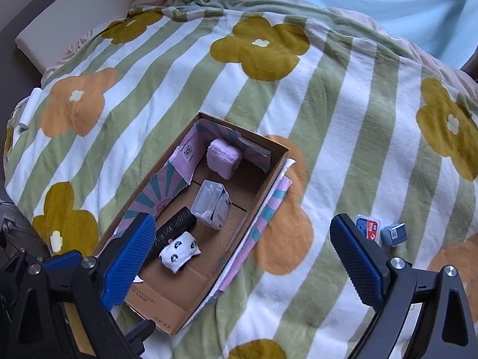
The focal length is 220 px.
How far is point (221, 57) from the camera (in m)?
0.502
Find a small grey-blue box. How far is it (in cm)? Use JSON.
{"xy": [394, 233], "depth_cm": 28.9}
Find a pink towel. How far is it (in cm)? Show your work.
Position in the image: (223, 158)
Opposite edges: (207, 149), (237, 167)
Apparent span = √((237 - 207)² + (167 - 149)²) = 35 px
True span ≈ 5.8 cm
Depth = focal length · true span / apparent span = 220 · 5.8 / 35 = 36.5 cm
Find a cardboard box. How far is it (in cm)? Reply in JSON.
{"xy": [241, 233], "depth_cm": 25.7}
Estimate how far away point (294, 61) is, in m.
0.469
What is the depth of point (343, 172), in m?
0.377
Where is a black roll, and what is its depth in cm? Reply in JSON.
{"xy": [173, 229], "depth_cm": 33.4}
